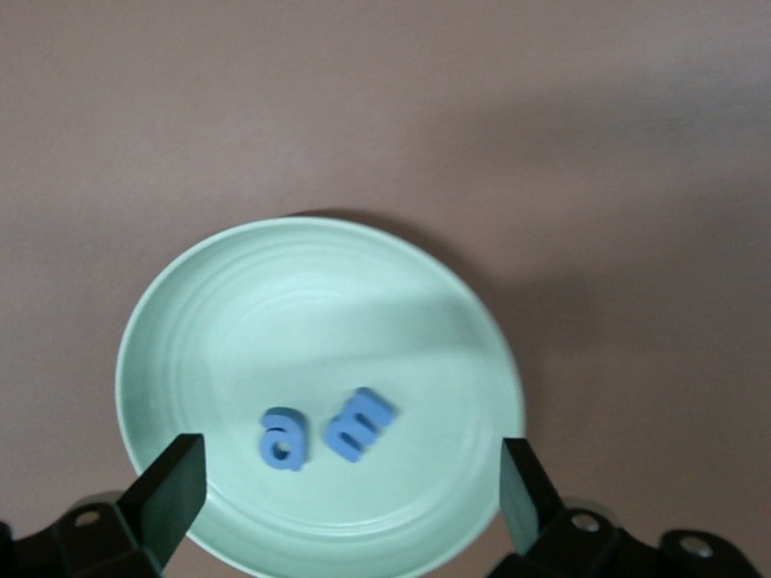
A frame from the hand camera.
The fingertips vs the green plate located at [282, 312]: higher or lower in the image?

lower

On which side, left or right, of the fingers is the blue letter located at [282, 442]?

left

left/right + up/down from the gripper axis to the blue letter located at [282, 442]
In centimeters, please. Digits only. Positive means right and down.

[-4.6, 3.9]

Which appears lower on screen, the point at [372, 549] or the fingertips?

the point at [372, 549]

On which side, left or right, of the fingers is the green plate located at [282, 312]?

left

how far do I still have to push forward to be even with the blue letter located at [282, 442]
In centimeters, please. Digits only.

10.3

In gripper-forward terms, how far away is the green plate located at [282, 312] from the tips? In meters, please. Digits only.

0.093

